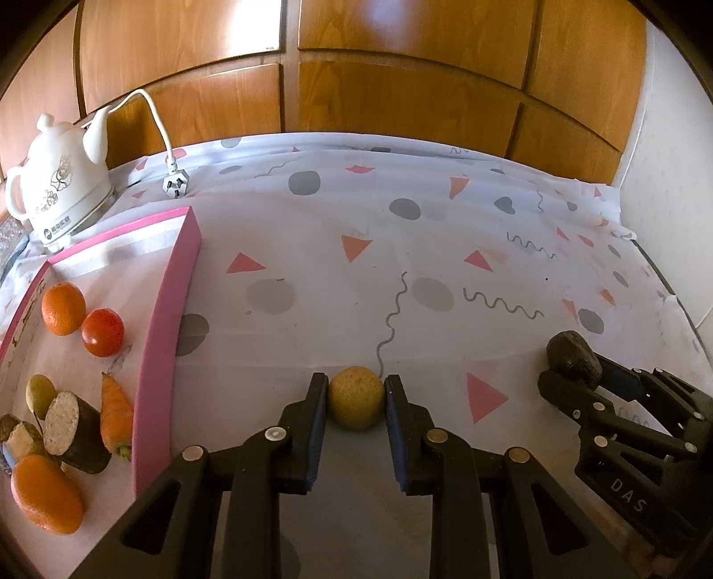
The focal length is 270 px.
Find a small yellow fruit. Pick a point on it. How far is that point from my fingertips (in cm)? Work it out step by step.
Where the fingertips would meet: pixel (353, 381), depth: about 13.1 cm
Small yellow fruit: pixel (357, 397), depth: about 10.5 cm
Ahead = object depth - fingertip depth = 10.5 - 13.1 = -2.6 cm
Right of the fingertips: about 0.2 cm
Down from the fingertips: about 0.0 cm
Total distance = sqrt(ahead^2 + right^2 + down^2) = sqrt((-2.6)^2 + 0.2^2 + 0.0^2) = 2.6 cm
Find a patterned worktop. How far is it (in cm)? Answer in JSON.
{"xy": [401, 250], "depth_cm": 20.3}
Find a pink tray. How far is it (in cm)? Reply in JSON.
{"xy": [167, 321], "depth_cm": 11.4}
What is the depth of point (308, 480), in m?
0.07
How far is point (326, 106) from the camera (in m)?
0.31
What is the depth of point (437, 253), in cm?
20.6
